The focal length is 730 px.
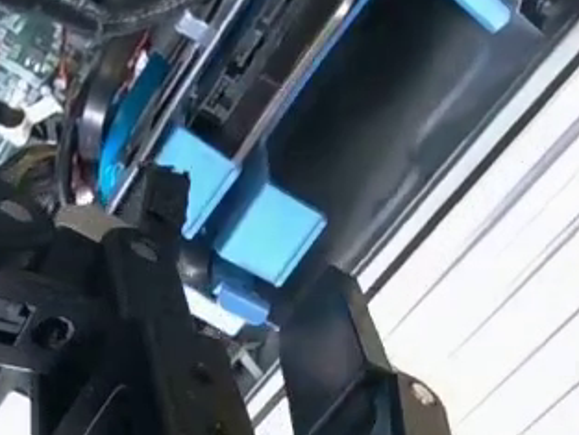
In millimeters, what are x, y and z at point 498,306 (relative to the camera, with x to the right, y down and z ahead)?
(115, 50, 413)

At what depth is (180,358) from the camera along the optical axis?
8.8 cm

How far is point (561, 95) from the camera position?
0.190m

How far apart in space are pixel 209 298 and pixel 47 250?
0.396 ft

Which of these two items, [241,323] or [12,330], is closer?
[12,330]

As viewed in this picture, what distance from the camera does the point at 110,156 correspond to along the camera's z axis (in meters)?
0.241

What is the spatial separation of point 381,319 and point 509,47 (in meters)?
0.224

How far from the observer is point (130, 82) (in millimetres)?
240

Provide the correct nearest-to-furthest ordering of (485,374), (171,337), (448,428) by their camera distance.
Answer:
(171,337), (448,428), (485,374)

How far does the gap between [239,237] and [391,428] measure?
0.109 metres

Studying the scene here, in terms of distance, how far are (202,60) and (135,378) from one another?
129 millimetres

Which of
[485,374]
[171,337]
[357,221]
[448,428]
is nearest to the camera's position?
[171,337]

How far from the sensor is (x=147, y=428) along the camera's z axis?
8.0 cm

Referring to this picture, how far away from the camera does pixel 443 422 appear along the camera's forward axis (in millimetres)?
115

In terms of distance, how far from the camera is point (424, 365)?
1.404 feet

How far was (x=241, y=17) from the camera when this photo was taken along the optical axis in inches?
7.70

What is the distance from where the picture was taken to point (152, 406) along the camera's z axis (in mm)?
80

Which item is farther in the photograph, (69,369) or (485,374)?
(485,374)

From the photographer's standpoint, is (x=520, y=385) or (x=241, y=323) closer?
(x=241, y=323)

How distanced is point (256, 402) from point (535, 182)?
0.220 metres

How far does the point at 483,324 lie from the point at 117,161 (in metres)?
0.256

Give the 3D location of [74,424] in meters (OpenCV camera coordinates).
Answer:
(-0.030, 0.029, 0.097)

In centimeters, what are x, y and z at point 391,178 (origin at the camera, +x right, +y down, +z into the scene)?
(3.1, -1.2, 23.3)
